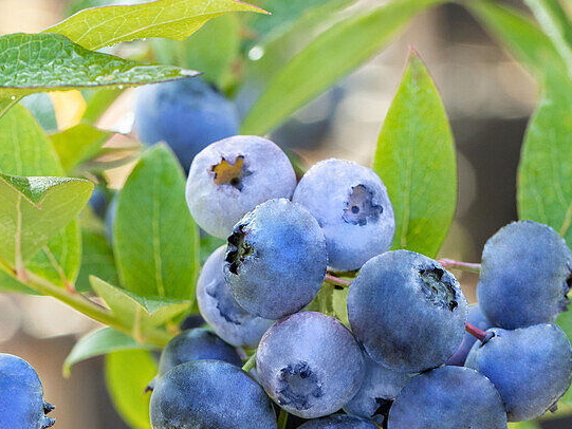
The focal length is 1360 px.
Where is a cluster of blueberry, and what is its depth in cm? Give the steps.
Pixel: (355, 362)
Opposite edges: (198, 306), (568, 384)
Apparent span = √((568 − 198)² + (384 − 306)²) = 378 px
Real span ≈ 4.8 cm
Distance from the camera = focal length × real span ÷ apparent span = 1360 × 4.8 ÷ 378 = 17.3 cm
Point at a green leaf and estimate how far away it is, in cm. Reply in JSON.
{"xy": [30, 71], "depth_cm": 15.7}
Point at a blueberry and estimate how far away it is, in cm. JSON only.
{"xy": [213, 418], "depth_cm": 17.1}
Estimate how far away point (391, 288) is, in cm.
16.3
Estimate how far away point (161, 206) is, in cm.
20.8
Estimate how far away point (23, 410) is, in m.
0.17
